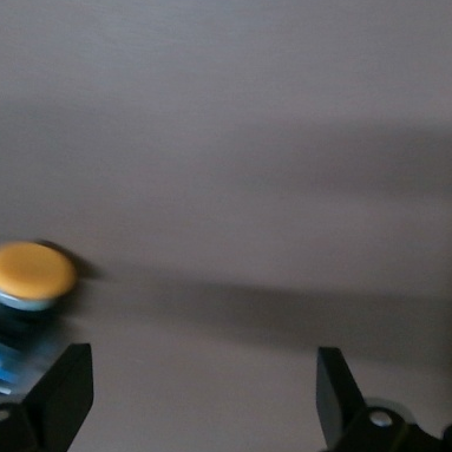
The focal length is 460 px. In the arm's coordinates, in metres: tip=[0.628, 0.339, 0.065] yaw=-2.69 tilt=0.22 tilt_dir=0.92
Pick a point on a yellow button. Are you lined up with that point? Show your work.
Yellow button: at (26, 270)
Spot straight below the gripper: (242, 286)
Error right in the image ≈ -0.101 m
Error up in the image ≈ 0.012 m
Image right, in the arm's axes = (cos(yaw), sin(yaw)) = (cos(-2.69), sin(-2.69)) = (-0.900, -0.436)
Image up, in the arm's axes = (-sin(yaw), cos(yaw)) = (0.436, -0.900)
Move = error right · image right + error up · image up = -0.101 · (-0.900, -0.436) + 0.012 · (0.436, -0.900) = (0.096, 0.033) m
Target = tip + move = (0.628, 0.339) + (0.096, 0.033) = (0.724, 0.372) m
Length of the move = √(0.096² + 0.033²) = 0.102 m
Lined up (within 0.02 m)? 0.102 ≥ 0.02, so no
